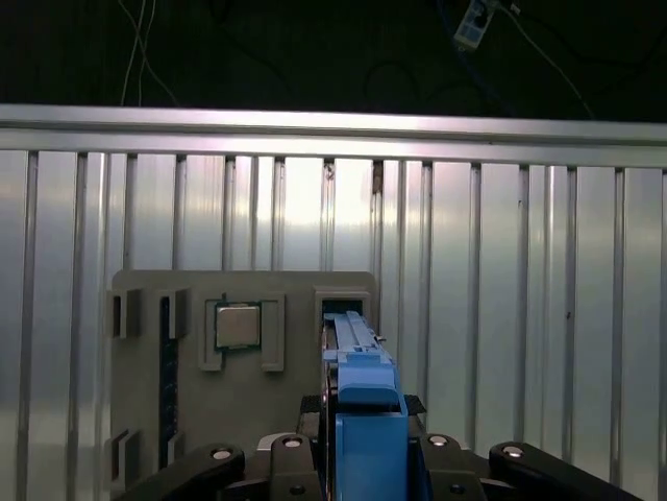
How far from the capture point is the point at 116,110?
33.3 centimetres

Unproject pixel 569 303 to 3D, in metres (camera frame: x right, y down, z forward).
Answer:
(0.198, 0.040, 0.340)

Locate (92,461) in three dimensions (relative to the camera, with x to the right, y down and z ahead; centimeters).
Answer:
(-19.2, 16.6, 32.9)

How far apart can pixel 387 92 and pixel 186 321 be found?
3.349 feet

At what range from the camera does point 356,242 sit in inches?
13.23

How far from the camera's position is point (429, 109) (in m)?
1.16

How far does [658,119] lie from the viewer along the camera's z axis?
1184 mm

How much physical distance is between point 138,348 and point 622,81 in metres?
1.44

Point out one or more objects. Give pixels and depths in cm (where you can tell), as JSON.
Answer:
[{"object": "processor chip", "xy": [238, 327], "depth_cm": 31.4}, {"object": "disk", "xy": [353, 346]}]

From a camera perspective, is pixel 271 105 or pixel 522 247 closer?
pixel 522 247

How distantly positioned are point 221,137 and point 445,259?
20.8cm

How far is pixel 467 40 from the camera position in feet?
3.80

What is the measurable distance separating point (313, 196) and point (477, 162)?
13.8 cm

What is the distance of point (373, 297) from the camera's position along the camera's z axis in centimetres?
32.6

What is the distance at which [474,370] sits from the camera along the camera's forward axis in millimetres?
336

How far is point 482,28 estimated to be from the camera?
1.16 meters

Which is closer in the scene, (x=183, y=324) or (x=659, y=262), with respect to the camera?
(x=183, y=324)
